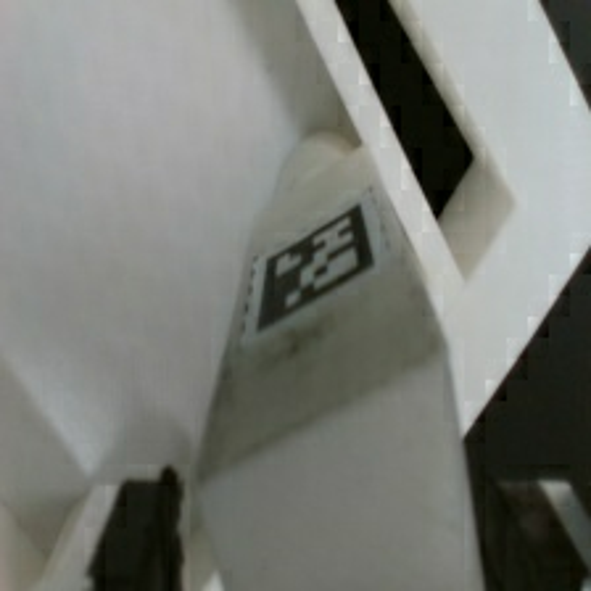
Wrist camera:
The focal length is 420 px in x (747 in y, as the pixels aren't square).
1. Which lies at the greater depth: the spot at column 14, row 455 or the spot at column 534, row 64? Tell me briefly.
Probably the spot at column 14, row 455.
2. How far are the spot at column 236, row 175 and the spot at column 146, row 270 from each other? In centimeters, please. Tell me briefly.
Straight line: 3.6 cm.
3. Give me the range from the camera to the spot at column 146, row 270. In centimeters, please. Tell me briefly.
Its depth is about 13.8 cm.
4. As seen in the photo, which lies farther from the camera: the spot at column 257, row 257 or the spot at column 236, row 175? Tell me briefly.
The spot at column 236, row 175 sits farther back.
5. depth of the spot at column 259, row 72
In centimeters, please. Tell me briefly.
Roughly 12.5 cm from the viewpoint.
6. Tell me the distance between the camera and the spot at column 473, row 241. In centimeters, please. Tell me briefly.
Roughly 11.4 cm from the viewpoint.
